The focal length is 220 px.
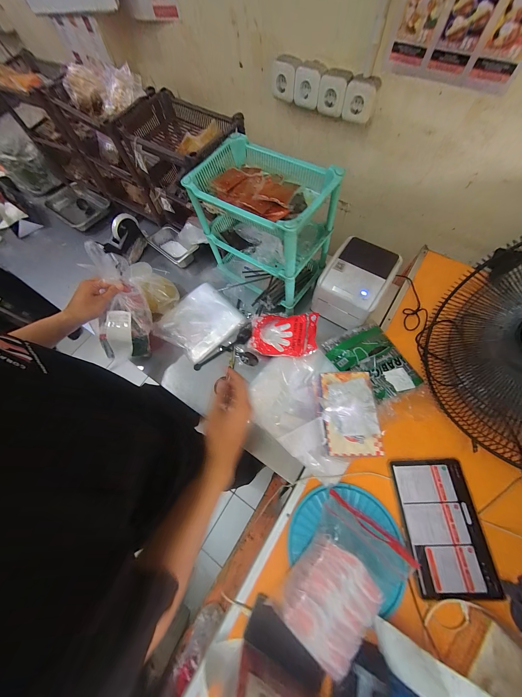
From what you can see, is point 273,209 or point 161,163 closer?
point 273,209

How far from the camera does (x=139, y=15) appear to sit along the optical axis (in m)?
0.788

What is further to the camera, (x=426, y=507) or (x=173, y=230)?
(x=173, y=230)

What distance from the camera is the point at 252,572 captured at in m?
0.504

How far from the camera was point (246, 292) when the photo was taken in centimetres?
73.5

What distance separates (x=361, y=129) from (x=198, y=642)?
5.766 feet

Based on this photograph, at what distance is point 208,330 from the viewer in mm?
689

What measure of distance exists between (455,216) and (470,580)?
96.9 cm

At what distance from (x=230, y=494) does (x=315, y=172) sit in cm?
148.2

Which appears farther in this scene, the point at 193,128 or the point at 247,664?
the point at 193,128

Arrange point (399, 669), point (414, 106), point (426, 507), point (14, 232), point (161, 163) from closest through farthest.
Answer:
point (399, 669)
point (426, 507)
point (414, 106)
point (161, 163)
point (14, 232)

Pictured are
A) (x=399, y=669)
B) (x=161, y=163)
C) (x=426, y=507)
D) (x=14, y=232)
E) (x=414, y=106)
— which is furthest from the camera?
(x=14, y=232)

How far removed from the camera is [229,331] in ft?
2.282

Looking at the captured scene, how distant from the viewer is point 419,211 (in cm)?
79.1

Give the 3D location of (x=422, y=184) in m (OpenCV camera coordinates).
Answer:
(0.533, -0.542, 0.743)

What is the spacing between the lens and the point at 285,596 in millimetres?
426

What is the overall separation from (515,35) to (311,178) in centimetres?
46.1

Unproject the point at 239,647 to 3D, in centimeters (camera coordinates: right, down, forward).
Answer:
(-4.3, 58.8, 44.2)

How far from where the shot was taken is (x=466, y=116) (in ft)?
1.869

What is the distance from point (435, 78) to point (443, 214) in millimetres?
352

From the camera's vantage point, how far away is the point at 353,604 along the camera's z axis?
0.405 meters

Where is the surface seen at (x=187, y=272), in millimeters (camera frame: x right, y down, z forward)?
(-269, -278, 825)

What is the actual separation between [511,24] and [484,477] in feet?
3.083
